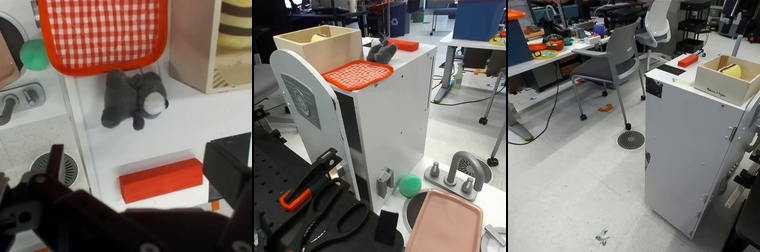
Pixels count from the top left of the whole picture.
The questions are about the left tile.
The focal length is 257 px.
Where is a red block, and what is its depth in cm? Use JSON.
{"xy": [162, 180], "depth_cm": 27.6}
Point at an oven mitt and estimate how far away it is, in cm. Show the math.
Location: (103, 33)
Endpoints: (43, 38), (166, 38)
Size in pixels = 166 - 43 = 123 px
Physical size ≈ 10.7 cm
Distance from the camera = focal length × physical size / size in pixels = 257 × 10.7 / 123 = 22.4 cm
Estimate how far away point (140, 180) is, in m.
0.27
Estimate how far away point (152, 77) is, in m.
0.23
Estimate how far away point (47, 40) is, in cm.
21.5
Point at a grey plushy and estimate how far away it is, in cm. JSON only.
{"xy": [118, 96], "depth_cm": 21.9}
